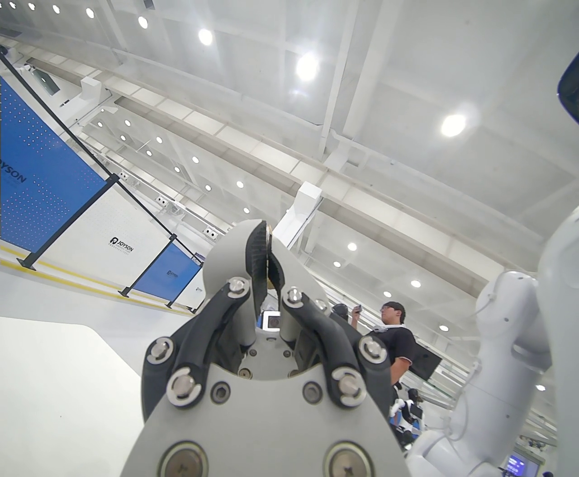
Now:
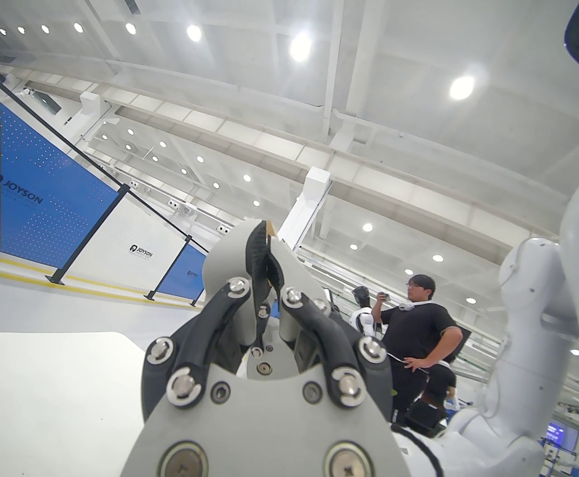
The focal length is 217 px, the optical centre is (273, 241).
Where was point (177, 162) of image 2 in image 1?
[171, 160]
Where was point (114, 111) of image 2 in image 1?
[114, 100]
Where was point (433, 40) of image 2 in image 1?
[431, 78]
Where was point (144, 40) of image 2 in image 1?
[155, 36]
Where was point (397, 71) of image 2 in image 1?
[395, 102]
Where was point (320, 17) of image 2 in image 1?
[329, 41]
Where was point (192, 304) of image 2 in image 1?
[168, 305]
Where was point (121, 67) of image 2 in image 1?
[128, 58]
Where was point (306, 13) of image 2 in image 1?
[316, 34]
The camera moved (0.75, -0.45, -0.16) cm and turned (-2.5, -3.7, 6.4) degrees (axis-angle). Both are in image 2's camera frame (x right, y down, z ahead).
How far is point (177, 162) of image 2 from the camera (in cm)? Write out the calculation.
Same point in image 1: (171, 160)
Lens distortion: small
Without the rotation = (171, 160) rotated by (2.5, 3.7, -6.4) degrees = (177, 163)
Parallax in y = 163 - 162 = 1 px, too small to triangulate
Depth ≈ 992.6 cm
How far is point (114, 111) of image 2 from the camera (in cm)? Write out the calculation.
Same point in image 1: (114, 100)
Lens distortion: too large to triangulate
Depth ≈ 958.3 cm
